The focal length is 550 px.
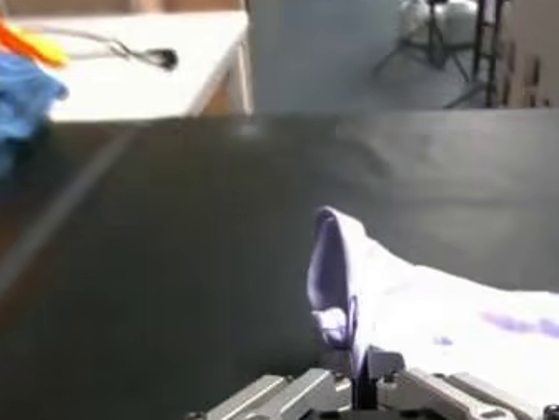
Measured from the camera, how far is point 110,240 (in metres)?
0.428

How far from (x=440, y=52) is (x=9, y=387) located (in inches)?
145.63

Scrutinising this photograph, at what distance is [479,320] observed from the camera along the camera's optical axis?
28.5 cm

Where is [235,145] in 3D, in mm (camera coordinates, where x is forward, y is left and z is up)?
(556, 42, 63)

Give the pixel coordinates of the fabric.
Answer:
(345, 279)

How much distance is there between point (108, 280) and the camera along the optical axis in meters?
0.384

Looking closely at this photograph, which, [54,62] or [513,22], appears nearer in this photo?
[54,62]

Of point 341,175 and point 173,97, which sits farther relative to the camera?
point 173,97

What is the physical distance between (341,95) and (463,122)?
8.597 ft

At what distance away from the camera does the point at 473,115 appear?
570 millimetres

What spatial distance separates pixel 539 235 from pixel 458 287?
0.110 metres

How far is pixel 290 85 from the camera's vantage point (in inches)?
130.81

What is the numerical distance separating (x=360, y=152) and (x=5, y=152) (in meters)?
0.348

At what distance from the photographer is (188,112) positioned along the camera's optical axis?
2.373 ft

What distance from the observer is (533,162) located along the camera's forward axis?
46.9cm

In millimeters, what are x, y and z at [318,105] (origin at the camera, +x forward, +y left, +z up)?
(3009, -222, 565)

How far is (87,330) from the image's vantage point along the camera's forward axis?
1.123 ft

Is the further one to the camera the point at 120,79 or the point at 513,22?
the point at 513,22
